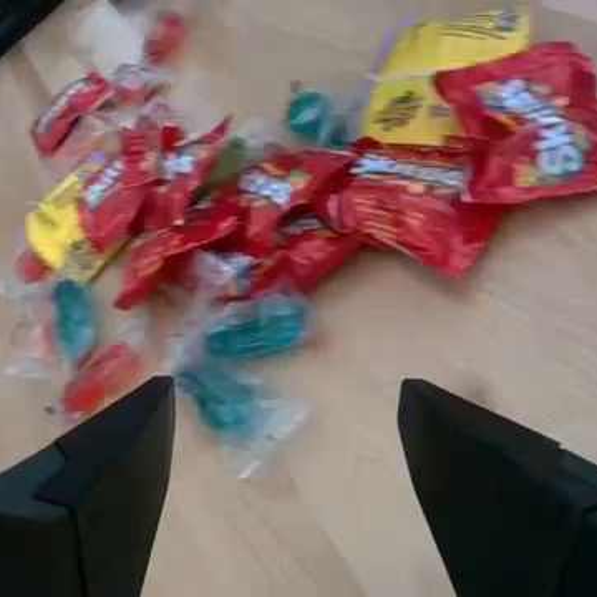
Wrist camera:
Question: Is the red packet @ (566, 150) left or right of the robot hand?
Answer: right

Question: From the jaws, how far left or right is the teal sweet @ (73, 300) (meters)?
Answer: left 0.105 m

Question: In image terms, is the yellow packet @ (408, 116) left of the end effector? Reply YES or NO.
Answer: NO

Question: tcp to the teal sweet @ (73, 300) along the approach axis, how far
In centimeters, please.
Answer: 19.1 cm

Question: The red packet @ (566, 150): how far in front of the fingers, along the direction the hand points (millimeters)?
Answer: 122 mm

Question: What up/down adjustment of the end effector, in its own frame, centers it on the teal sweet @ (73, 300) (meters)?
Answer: down 0.050 m

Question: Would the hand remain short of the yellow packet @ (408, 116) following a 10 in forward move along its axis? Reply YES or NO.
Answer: NO

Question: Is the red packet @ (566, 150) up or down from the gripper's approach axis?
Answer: up

